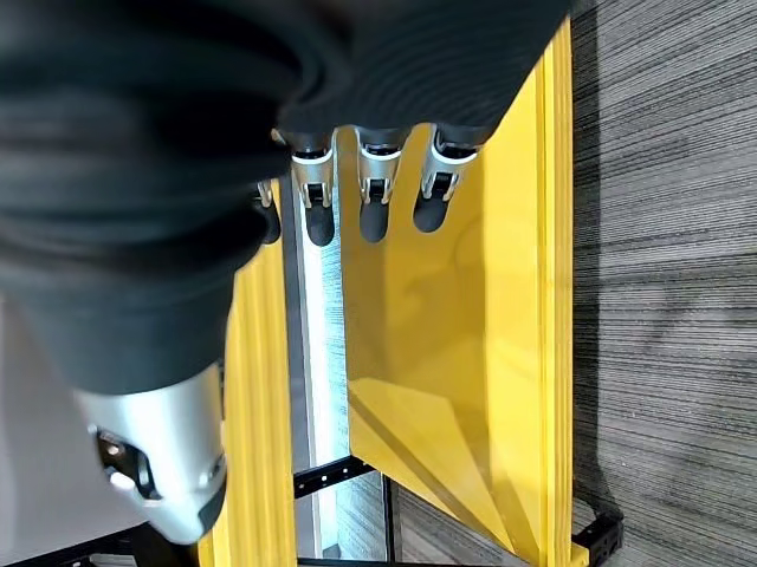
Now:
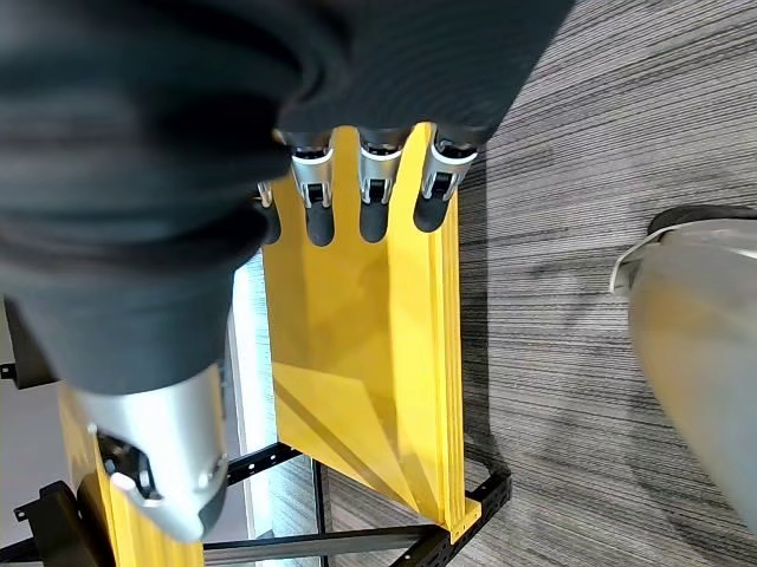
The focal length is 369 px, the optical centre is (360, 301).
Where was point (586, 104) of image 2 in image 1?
[731, 85]
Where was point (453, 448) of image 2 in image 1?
[560, 479]
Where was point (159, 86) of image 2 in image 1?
on the gripper
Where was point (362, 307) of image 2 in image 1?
[451, 316]
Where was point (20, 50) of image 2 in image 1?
on the gripper
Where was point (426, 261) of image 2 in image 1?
[534, 265]
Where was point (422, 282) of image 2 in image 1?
[528, 289]
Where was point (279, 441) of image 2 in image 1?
[352, 454]
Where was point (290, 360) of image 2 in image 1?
[366, 370]
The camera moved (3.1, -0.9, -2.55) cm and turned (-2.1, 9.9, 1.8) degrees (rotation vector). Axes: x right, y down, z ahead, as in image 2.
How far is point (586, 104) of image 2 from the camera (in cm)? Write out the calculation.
Same point in image 1: (731, 85)
Lens distortion: too large to triangulate
Estimated depth ≈ 44.0 cm
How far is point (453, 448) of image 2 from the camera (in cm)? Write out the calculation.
Same point in image 1: (560, 479)
Lens distortion: small
With the camera's turn undone = (560, 479) rotated by (2.1, -9.9, -1.8) degrees = (486, 446)
Parallax in x = 486 - 453 = 33 px
Pixels from centre = 486 - 360 = 126 px
Depth = (focal length · move right - pixels from centre · move ahead) / parallax = (369 · 3.1 - 126 · (-2.55)) / 33 = (1143.9 - (-321.3)) / 33 = 1465.2 / 33 = 44.4 cm
